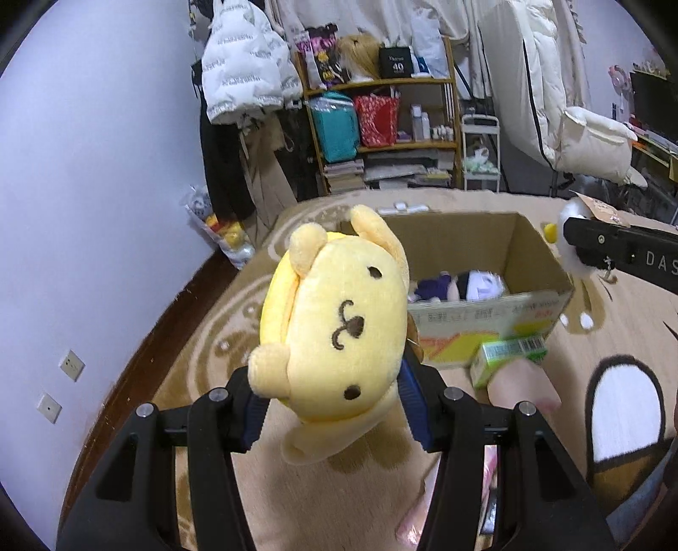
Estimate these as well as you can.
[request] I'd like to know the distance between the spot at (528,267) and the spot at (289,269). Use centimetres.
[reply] 30.0 cm
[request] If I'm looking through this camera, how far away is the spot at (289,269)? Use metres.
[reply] 0.102 m
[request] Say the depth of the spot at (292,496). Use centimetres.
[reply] 17.1 cm
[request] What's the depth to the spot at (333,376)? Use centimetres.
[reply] 8.4 cm
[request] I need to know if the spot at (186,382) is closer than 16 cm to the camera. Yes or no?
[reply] No
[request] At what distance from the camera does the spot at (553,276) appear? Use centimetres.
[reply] 20.2 cm
